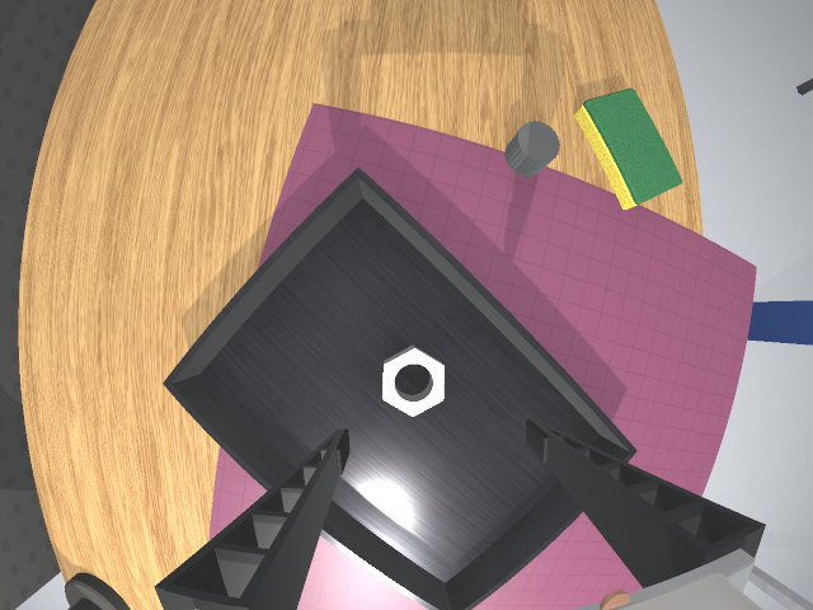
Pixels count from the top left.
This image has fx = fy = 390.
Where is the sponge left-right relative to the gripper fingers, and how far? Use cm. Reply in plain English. For the fingers to line up with the sponge, the hand should shift 15.6 cm right.
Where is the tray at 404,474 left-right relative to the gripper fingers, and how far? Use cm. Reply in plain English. For the fingers to line up with the tray, the hand should shift 1.5 cm left.
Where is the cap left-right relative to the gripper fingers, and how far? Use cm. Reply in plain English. For the fingers to line up with the cap, the hand should shift 7.1 cm right.
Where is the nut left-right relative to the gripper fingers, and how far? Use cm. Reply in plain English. For the fingers to line up with the nut, the hand should shift 0.4 cm left.
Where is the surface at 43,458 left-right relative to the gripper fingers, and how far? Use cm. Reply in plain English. For the fingers to line up with the surface at 43,458, the hand should shift 37.1 cm left.
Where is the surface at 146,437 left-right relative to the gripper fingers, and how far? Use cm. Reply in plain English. For the fingers to line up with the surface at 146,437, the hand should shift 22.2 cm left.
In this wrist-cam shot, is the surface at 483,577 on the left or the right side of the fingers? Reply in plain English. In this image, the surface at 483,577 sits on the gripper's right.
